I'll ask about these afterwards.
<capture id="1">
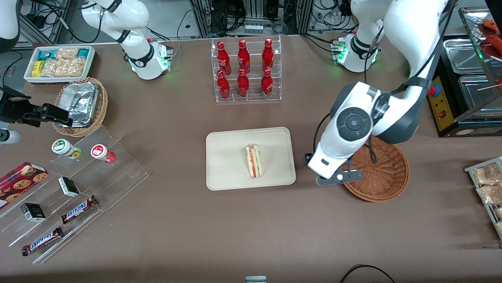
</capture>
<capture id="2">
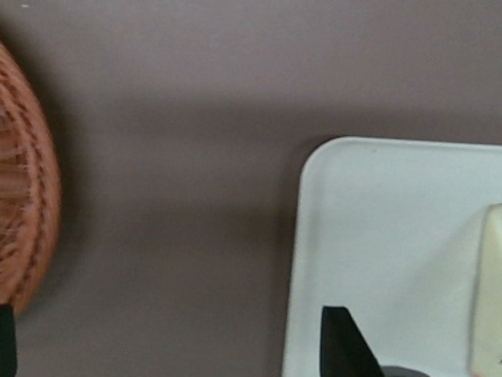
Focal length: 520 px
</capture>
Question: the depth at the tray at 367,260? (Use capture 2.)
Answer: 40.9 cm

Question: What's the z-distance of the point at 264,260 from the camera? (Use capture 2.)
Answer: 40.9 cm

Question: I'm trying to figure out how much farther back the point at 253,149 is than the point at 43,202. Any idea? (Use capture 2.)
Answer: 5.0 cm

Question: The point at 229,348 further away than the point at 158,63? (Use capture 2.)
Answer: yes

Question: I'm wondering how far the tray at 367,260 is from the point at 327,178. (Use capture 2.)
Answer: 7.3 cm

